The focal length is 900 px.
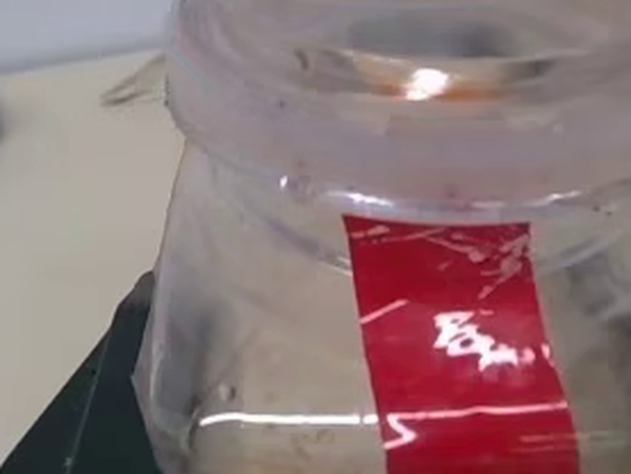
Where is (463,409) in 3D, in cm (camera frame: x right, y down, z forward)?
(1.0, 1.1, 5.9)

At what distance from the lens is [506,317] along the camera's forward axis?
0.064 meters

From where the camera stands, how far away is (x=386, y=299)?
0.215 ft

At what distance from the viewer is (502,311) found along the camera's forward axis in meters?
0.064

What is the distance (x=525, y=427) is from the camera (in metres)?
0.058

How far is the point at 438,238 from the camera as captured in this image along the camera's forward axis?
0.068 meters

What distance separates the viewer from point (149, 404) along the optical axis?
0.068 m

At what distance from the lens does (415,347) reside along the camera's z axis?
0.206ft

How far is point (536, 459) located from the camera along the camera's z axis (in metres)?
0.057

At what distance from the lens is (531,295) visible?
0.214 feet
